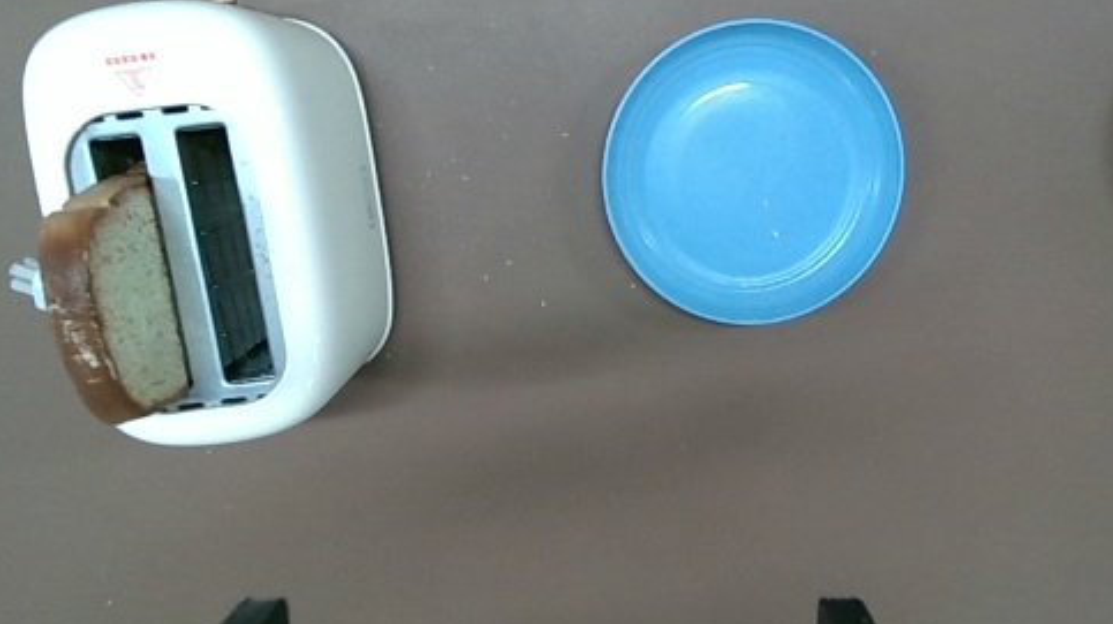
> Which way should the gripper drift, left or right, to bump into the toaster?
Left.
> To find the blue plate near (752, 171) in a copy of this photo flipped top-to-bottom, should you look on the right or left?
Right.
